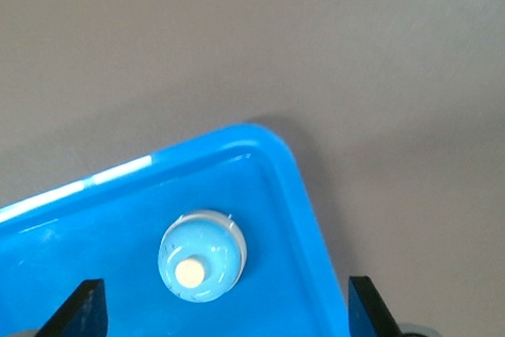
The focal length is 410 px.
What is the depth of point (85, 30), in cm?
32.2
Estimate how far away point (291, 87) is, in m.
0.304
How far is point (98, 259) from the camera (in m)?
0.332
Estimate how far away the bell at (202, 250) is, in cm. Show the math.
Real size ≈ 6.3 cm
Edge pixels: (202, 211), (202, 302)
Size in pixels = 302 − 211 = 91 px
Depth = focal length × real size / size in pixels = 410 × 6.3 / 91 = 28.4 cm
